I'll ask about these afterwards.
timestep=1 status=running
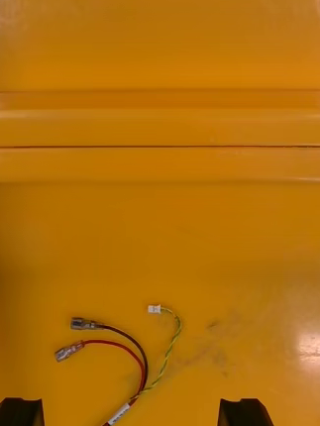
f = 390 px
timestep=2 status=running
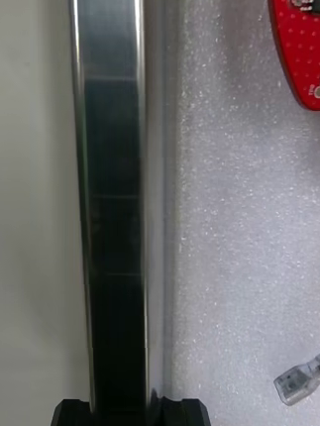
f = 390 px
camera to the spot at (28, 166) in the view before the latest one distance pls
6.4in
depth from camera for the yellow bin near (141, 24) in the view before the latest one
8.0in
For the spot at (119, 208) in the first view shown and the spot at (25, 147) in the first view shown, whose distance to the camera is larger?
The spot at (119, 208) in the first view shown
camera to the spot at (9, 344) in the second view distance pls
4.6in
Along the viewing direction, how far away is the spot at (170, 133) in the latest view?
4.2in
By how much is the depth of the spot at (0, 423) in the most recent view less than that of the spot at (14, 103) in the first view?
1.9in
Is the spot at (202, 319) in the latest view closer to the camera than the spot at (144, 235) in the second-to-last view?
Yes
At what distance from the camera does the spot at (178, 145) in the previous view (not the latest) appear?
6.4in
